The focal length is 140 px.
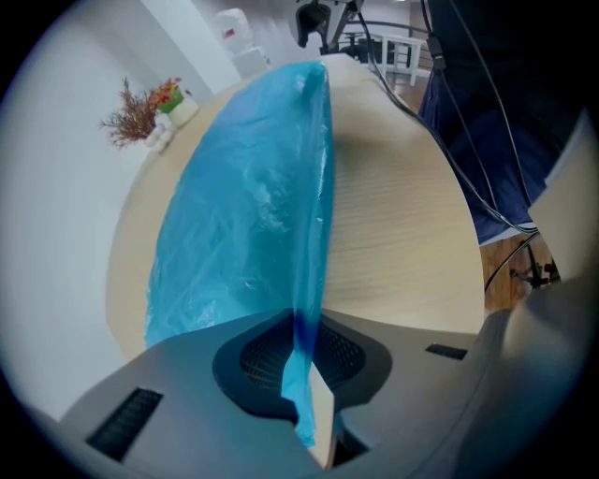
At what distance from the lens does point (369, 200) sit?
4.75 inches

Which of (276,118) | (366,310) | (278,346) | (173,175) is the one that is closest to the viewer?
(278,346)

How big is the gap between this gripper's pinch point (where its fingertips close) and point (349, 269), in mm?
43

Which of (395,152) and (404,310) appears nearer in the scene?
(404,310)

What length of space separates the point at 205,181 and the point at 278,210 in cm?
14.1

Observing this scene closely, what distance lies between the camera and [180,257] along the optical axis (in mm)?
164

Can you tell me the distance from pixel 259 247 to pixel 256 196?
58 mm

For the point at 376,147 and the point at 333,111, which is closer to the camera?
the point at 376,147

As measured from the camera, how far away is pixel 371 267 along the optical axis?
0.108m

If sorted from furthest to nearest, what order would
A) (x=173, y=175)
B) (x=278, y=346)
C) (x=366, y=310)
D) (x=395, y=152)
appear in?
(x=173, y=175)
(x=395, y=152)
(x=366, y=310)
(x=278, y=346)

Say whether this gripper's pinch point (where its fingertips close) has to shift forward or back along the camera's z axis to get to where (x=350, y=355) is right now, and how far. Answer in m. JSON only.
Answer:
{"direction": "back", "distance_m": 0.055}

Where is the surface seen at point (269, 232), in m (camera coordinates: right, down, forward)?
(-0.030, -0.004, 0.143)

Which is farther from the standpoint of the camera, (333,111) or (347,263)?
(333,111)

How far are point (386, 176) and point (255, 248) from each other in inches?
5.93

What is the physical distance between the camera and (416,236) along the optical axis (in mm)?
102

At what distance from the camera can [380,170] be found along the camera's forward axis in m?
0.124

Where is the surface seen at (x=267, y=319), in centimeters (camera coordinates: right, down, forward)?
(-1.9, 5.1, 7.9)

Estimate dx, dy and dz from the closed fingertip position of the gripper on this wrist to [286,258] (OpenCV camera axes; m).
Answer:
(-0.019, -0.032, 0.025)

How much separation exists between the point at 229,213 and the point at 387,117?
24.1 centimetres

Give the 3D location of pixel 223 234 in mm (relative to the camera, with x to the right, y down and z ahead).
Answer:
(-88, -3, 155)

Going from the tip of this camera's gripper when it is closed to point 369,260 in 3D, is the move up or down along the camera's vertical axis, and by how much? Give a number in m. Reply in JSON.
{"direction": "up", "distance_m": 0.034}

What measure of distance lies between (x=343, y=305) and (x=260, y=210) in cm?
12.3

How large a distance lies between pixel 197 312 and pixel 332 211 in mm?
198

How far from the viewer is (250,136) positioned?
0.607 ft

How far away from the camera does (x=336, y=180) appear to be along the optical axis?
13.6 cm

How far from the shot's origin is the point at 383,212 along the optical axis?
115 mm

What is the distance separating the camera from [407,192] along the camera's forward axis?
0.366 ft
